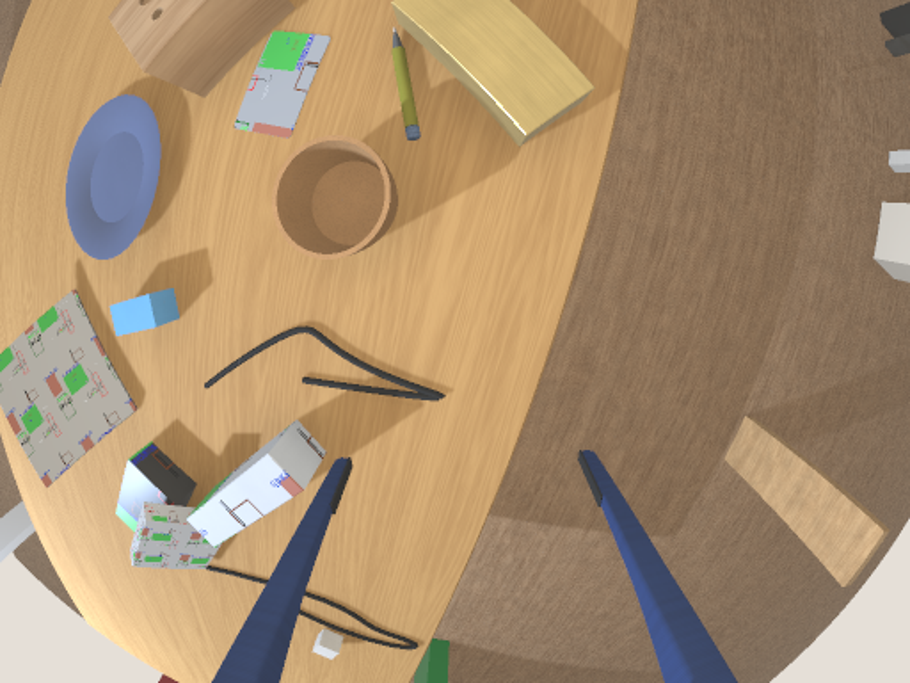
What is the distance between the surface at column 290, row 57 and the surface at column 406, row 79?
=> 97 mm.
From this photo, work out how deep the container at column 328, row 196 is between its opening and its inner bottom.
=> 47 mm.
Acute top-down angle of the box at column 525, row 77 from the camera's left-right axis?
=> 50°.
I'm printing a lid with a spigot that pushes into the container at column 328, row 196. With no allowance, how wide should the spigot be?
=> 66 mm.
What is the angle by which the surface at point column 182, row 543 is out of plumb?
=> 47°.
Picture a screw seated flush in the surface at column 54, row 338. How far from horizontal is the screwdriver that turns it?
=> 53°.
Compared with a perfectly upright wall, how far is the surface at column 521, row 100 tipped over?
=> 90°.
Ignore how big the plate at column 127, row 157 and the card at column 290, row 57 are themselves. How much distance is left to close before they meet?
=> 68 mm.
